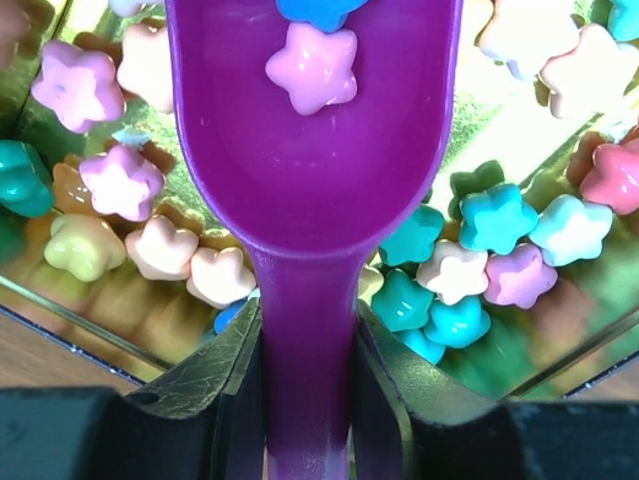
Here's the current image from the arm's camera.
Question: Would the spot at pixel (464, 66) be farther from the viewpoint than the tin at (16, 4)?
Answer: Yes.

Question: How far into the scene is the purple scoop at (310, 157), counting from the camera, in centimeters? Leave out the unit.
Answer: 11.2

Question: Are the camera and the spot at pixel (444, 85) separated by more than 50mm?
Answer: Yes.

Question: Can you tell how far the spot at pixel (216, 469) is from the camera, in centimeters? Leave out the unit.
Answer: 6.2

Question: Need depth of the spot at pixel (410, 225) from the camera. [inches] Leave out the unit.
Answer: 5.7

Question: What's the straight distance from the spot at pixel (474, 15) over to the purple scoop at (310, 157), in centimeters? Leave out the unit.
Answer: 5.2

